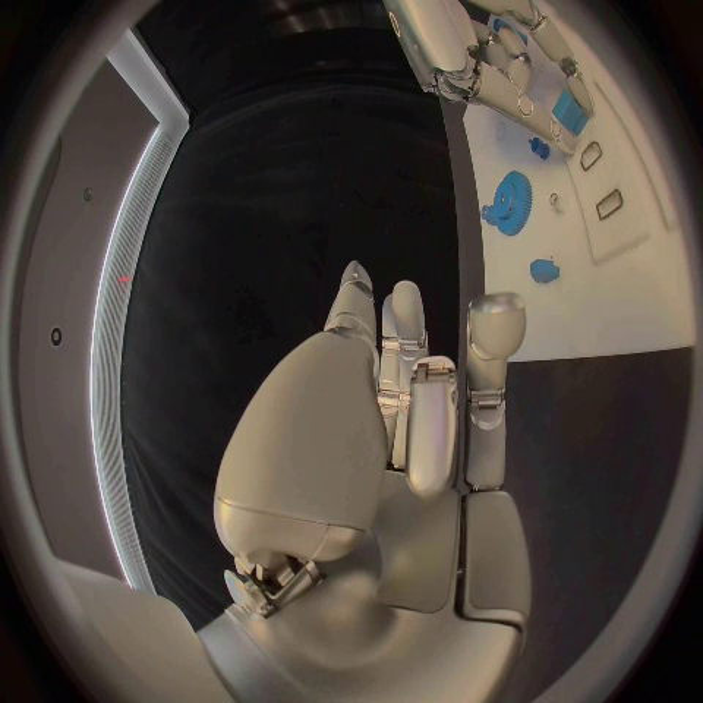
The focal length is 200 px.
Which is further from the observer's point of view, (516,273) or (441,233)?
(441,233)

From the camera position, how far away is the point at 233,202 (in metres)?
0.625

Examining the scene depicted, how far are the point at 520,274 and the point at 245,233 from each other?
783mm

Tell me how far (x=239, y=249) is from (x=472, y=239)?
713 millimetres

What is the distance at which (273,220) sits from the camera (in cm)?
60.4

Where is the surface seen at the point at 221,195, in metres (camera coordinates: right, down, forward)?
(-0.568, -0.532, 0.633)

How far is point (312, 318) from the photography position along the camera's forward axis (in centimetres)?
58.2

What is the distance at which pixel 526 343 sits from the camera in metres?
0.157

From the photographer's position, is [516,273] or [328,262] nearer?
[516,273]

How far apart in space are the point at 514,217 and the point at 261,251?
2.248ft

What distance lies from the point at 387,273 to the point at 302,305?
265mm

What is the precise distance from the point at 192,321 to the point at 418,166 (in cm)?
96.5

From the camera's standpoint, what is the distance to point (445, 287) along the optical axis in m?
0.564

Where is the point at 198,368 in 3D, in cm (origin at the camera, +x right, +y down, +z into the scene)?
(-59.5, 5.0, 61.6)

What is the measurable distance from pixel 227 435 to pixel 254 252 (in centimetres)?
52.1

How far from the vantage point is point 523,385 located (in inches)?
6.31

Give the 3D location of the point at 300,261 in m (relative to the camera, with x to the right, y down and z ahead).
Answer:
(-0.171, -0.228, 0.590)

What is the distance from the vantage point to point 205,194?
64.6 cm

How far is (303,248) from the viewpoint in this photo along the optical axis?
0.591 meters

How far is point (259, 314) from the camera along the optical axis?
1.963 feet

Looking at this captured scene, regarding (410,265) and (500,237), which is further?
(410,265)
